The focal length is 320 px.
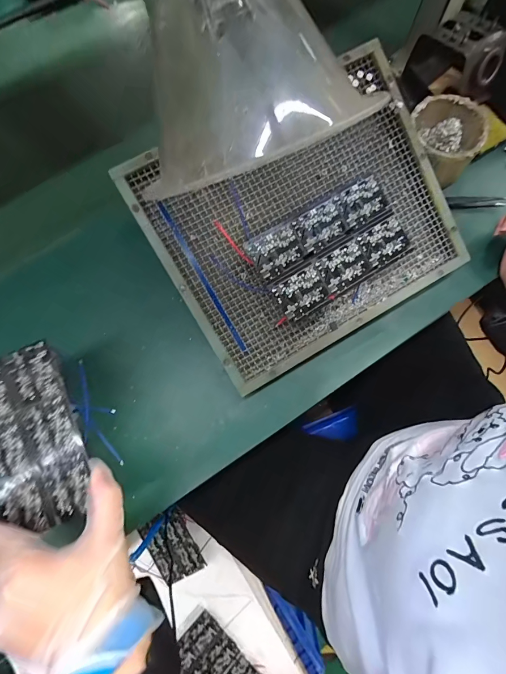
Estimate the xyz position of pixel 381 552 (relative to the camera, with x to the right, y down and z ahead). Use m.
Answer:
(0.111, 0.185, 0.276)

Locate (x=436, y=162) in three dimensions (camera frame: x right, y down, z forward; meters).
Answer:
(0.205, -0.195, 0.350)

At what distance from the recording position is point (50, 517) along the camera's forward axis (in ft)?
0.918

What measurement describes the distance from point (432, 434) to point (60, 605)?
0.383m

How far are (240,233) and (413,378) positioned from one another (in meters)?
0.450

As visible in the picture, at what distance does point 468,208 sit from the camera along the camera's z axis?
391 mm

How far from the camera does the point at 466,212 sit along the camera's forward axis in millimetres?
393

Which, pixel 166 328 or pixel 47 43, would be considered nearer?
pixel 166 328

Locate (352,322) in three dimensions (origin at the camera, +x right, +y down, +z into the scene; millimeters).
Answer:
(108, -17, 346)

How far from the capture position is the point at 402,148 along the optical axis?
33.4 centimetres

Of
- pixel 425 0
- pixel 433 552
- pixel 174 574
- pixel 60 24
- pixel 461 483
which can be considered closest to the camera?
pixel 433 552

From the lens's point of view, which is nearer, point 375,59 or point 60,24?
point 375,59

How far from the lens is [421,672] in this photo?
189 millimetres

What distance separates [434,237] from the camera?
13.81 inches

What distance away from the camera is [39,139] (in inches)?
16.45

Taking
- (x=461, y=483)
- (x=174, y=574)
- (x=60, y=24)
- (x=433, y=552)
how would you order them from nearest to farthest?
1. (x=433, y=552)
2. (x=461, y=483)
3. (x=60, y=24)
4. (x=174, y=574)

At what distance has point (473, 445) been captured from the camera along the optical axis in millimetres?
272

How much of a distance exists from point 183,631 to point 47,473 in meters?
0.522

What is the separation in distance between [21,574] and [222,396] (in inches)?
8.18

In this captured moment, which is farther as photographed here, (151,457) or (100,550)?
(151,457)

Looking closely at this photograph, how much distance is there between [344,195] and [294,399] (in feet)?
0.726

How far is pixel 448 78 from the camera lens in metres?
0.409

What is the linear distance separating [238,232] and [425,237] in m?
0.208
